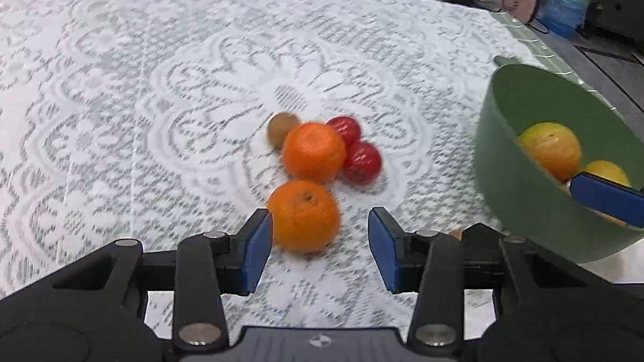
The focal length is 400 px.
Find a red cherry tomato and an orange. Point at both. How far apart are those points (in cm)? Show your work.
Red cherry tomato: at (364, 161), depth ≈ 28.1 cm
Orange: at (306, 220), depth ≈ 22.2 cm
Gap across the image ≈ 4.7 cm
Depth gap = 28.1 - 22.2 = 5.9 cm
Distance = sqrt(gap across the image^2 + depth gap^2) = sqrt(4.7^2 + 5.9^2) = 7.5 cm
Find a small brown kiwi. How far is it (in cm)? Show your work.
Pixel: (283, 123)
Edges: (269, 142), (291, 113)
Apparent size = sqrt((291 - 269)^2 + (142 - 113)^2) = 36 px
Physical size ≈ 2.7 cm
Depth = focal length * physical size / apparent size = 400 * 2.7 / 36 = 30.0 cm
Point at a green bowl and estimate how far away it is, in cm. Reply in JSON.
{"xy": [531, 205], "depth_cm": 23.8}
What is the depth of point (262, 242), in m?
0.129
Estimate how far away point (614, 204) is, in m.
0.167
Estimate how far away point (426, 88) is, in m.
0.421
